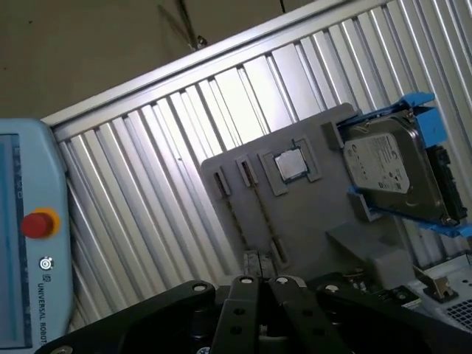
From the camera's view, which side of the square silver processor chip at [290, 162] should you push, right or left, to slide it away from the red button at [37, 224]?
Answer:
left
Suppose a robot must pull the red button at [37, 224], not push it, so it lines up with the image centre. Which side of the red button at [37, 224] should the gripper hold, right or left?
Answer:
right
